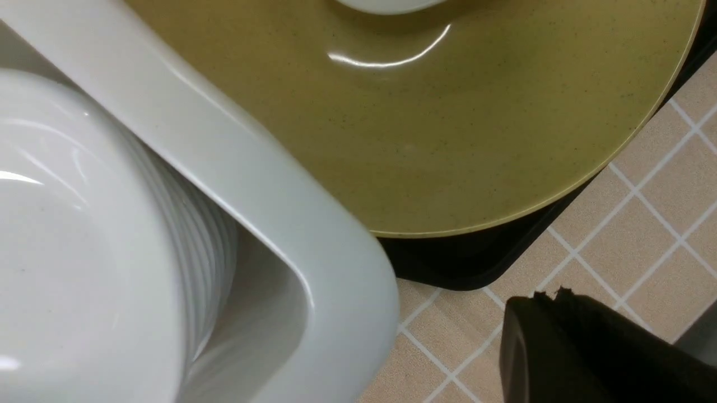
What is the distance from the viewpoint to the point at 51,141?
0.148 m

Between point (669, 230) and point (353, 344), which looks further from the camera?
point (669, 230)

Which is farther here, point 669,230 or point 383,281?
point 669,230

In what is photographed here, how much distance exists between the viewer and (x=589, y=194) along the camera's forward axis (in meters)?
0.285

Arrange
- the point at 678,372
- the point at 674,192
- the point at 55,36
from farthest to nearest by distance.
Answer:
the point at 674,192
the point at 55,36
the point at 678,372

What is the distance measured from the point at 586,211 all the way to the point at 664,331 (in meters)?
0.084

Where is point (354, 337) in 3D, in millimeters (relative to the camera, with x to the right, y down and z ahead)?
(-2, 33, 127)

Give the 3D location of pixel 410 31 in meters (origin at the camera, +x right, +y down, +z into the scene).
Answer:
(0.026, -0.093, 0.268)

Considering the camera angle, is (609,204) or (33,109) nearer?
(33,109)

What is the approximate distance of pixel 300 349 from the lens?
0.414ft

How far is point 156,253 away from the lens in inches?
5.99

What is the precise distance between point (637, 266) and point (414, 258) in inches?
4.95

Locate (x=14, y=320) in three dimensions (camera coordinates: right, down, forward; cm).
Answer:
(-11.6, 3.8, 16.9)

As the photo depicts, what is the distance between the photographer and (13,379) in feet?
0.556

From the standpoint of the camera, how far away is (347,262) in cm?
12.7

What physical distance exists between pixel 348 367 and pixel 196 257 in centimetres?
6.1

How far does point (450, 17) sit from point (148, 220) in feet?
0.631

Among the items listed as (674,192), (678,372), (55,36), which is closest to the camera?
(678,372)

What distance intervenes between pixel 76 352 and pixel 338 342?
101mm

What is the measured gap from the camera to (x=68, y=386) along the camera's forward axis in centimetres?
17.1

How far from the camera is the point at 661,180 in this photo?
0.924 ft

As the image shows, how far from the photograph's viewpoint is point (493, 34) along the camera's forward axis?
26.3 centimetres

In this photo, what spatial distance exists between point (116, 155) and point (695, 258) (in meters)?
0.298
